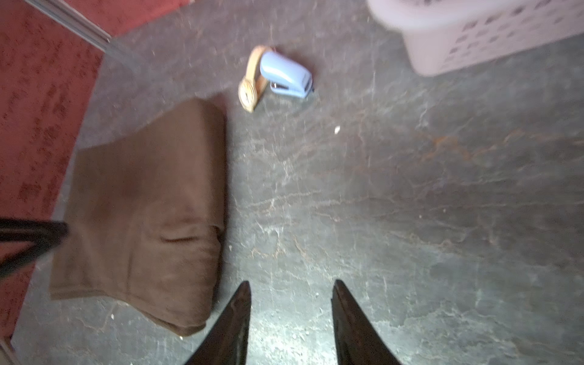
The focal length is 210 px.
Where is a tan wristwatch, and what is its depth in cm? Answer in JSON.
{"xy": [252, 86], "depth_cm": 26.3}
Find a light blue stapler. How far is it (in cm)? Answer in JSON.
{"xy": [289, 78], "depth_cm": 23.0}
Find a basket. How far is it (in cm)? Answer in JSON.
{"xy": [457, 33], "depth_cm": 12.8}
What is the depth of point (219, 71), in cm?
33.4
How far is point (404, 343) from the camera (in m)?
0.164
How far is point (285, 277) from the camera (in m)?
0.216
